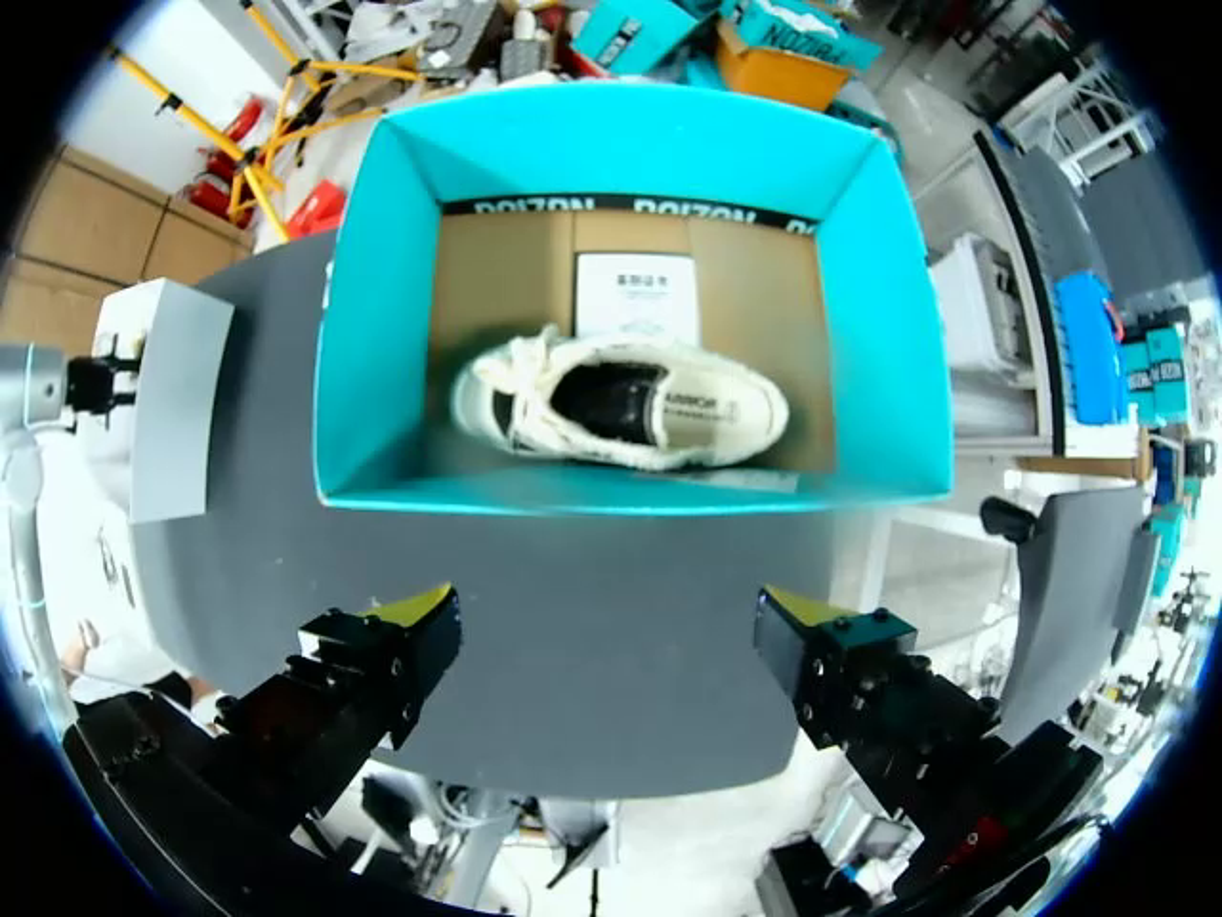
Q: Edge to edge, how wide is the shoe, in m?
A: 0.084m
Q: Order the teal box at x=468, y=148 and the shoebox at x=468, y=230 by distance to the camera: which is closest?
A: the teal box
